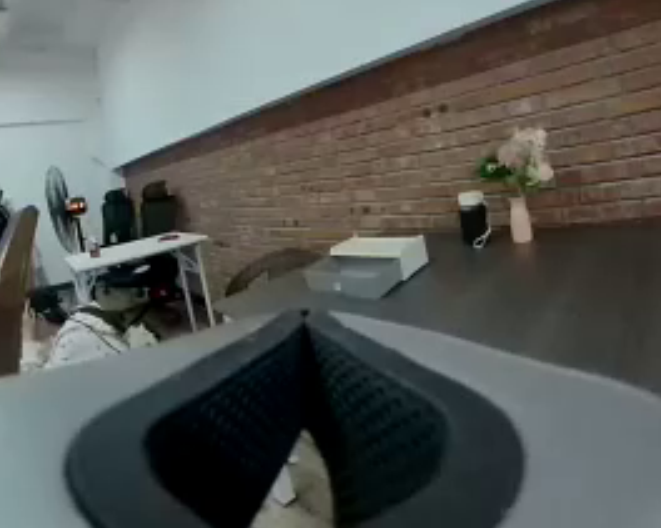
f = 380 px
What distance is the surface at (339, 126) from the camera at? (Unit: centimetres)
159.2

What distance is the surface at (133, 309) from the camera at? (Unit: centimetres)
307.3

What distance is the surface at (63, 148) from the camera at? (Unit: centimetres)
390.3

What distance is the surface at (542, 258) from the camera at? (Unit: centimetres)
91.3

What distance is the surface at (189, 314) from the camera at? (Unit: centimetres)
295.4

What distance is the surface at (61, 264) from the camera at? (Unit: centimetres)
381.9

